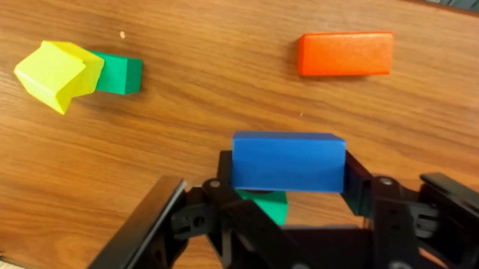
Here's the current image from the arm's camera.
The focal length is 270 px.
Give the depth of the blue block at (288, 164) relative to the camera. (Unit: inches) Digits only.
6.0

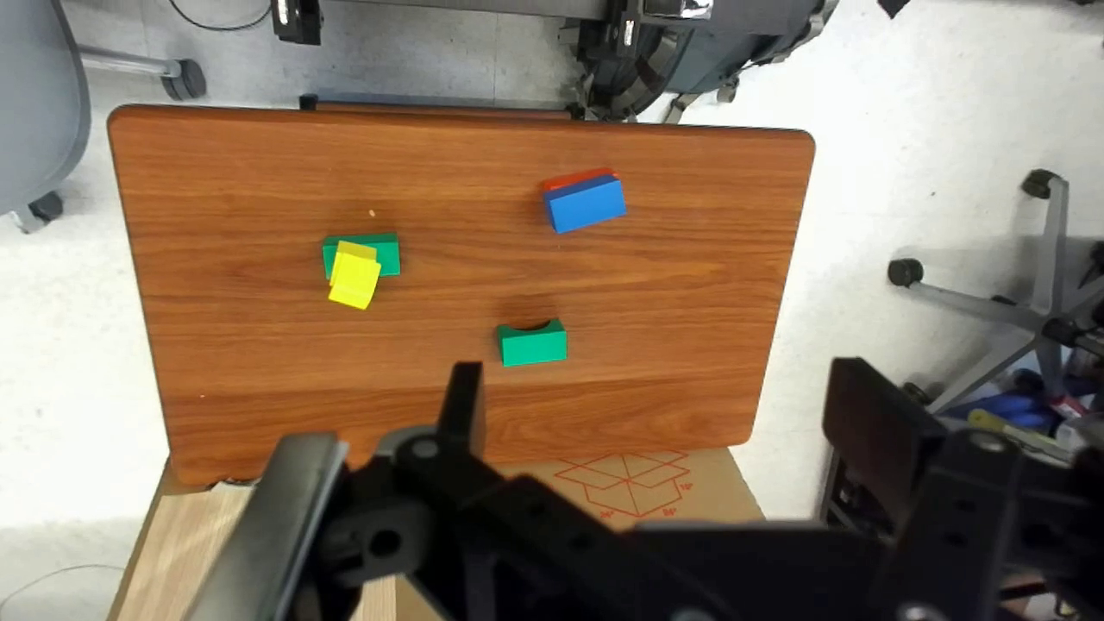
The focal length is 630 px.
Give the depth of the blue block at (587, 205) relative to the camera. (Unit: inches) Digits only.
21.5

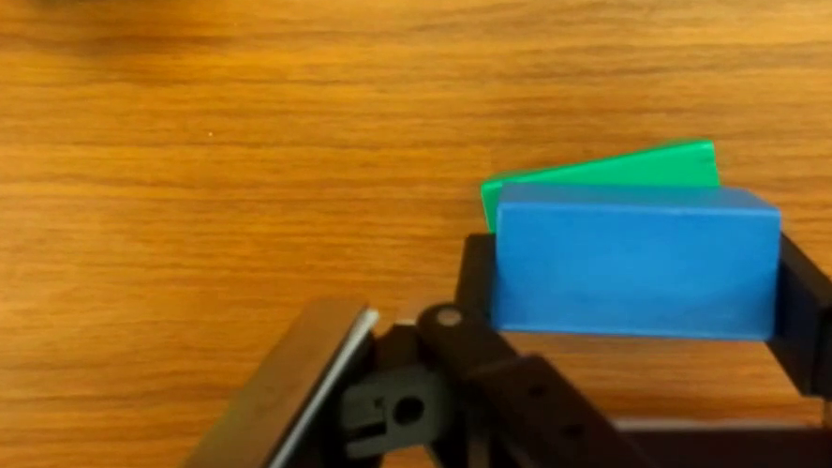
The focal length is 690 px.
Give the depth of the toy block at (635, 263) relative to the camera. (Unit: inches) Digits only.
5.9

